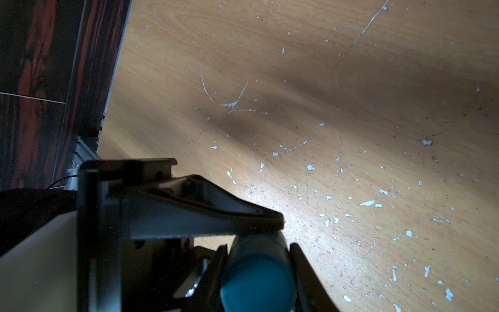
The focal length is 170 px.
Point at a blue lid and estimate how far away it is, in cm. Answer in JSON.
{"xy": [258, 282], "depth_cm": 6.7}
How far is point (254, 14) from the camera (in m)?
0.251
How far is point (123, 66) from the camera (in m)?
0.381
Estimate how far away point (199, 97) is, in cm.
29.7
